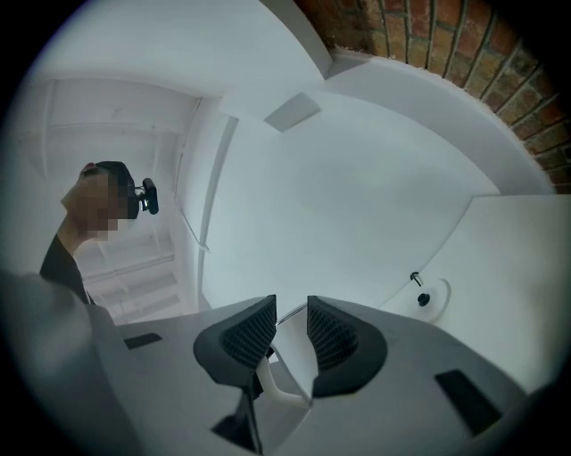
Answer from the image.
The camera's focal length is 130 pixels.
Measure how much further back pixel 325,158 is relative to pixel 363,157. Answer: Roughly 76 millimeters
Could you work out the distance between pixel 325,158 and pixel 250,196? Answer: Roughly 456 millimeters
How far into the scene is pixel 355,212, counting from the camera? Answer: Roughly 454 millimeters
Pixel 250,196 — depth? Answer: Roughly 740 millimeters
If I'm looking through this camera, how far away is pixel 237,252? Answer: Roughly 888 millimeters
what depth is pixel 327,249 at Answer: Roughly 534 millimeters
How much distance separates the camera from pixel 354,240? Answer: Roughly 469 millimeters
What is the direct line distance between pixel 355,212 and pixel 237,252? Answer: Roughly 771 millimeters
